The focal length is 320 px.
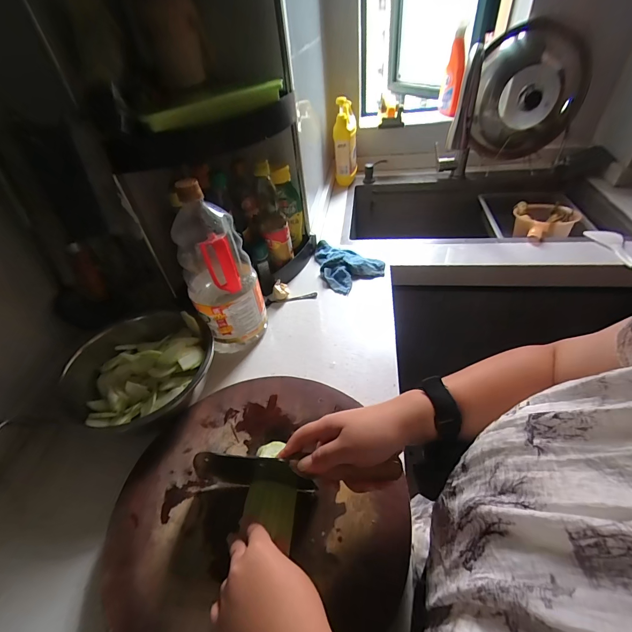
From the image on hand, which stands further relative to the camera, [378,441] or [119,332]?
[119,332]

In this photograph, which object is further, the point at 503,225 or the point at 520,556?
the point at 503,225

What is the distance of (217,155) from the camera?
0.617 m

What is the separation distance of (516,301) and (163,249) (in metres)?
0.815

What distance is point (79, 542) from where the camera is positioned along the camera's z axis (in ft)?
1.371

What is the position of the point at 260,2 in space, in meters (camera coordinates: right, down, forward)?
(-0.090, -0.509, 0.527)

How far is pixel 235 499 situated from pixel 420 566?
0.706 ft

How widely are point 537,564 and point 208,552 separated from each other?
0.315 m

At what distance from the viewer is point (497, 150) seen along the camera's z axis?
102.7 centimetres

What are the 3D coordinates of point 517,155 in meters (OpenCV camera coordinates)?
(0.634, -0.506, 1.021)

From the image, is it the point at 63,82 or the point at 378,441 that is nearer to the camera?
the point at 378,441

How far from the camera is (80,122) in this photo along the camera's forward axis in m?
0.416

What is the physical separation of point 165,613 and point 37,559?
0.675ft

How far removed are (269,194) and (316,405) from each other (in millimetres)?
430

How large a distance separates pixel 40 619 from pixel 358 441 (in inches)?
16.19

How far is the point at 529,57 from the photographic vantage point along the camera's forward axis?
87.1 cm

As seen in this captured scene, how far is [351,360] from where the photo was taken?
57.2 cm

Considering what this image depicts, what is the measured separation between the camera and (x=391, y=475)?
12.18 inches

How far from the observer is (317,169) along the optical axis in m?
1.004

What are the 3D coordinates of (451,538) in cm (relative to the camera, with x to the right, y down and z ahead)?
(11.0, 18.0, 26.1)

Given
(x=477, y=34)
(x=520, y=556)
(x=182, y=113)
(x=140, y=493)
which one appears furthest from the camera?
(x=477, y=34)

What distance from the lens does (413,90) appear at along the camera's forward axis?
130.6 centimetres

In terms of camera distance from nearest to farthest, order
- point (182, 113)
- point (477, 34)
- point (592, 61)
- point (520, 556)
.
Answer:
point (520, 556) < point (182, 113) < point (592, 61) < point (477, 34)
